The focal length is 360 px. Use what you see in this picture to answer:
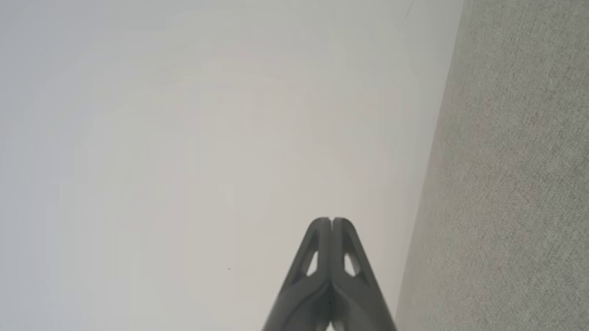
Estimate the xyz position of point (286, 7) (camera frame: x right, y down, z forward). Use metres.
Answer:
(-0.009, -0.202, 0.470)

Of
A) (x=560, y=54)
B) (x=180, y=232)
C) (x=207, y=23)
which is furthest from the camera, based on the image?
(x=180, y=232)

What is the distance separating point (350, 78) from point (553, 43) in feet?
1.102

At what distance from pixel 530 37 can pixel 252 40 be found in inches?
13.99

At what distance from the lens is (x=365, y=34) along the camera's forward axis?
0.482m

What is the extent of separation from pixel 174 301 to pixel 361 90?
49.4 centimetres

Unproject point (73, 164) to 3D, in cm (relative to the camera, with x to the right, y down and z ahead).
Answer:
(-30.9, -0.1, 53.7)

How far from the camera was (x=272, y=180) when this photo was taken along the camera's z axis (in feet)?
1.880

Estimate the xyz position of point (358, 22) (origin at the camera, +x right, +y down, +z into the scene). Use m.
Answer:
(0.085, -0.189, 0.477)

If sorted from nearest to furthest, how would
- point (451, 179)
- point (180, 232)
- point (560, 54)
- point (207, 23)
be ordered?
point (560, 54) → point (451, 179) → point (207, 23) → point (180, 232)

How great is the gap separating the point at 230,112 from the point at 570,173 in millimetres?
432

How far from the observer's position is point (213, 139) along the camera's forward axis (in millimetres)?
543

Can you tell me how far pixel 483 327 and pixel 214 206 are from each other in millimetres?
429

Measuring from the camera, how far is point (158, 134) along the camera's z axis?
0.532 metres

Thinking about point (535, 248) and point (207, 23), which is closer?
point (535, 248)

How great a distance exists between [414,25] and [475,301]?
1.181 ft

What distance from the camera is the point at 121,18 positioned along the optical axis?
46.1cm

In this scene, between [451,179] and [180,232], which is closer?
[451,179]

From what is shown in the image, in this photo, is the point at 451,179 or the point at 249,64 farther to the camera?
the point at 249,64

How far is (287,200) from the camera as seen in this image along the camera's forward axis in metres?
0.589

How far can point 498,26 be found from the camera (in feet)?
0.799

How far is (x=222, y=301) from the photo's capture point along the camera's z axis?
26.68 inches

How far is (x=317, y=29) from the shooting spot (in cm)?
48.0
